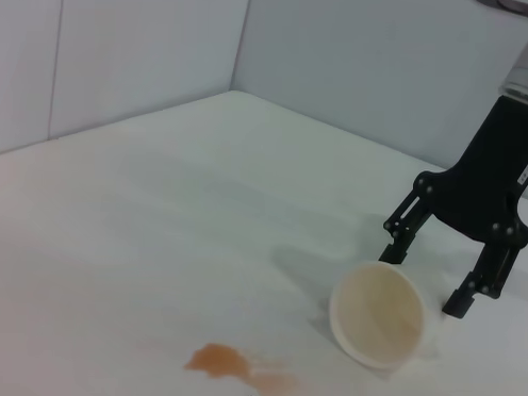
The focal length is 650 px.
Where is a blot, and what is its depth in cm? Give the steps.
Position in the image: (219, 360)
Edge pixels: (196, 352), (294, 390)
Apparent span = sqrt((294 - 196)**2 + (390 - 352)**2) = 105 px
Real span ~ 6.6 cm
Depth = focal length * real span / apparent span = 650 * 6.6 / 105 = 40.9 cm
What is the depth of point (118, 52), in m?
0.670
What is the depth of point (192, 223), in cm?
55.8
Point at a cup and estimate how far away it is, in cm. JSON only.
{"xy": [385, 317], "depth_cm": 47.8}
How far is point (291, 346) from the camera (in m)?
0.442
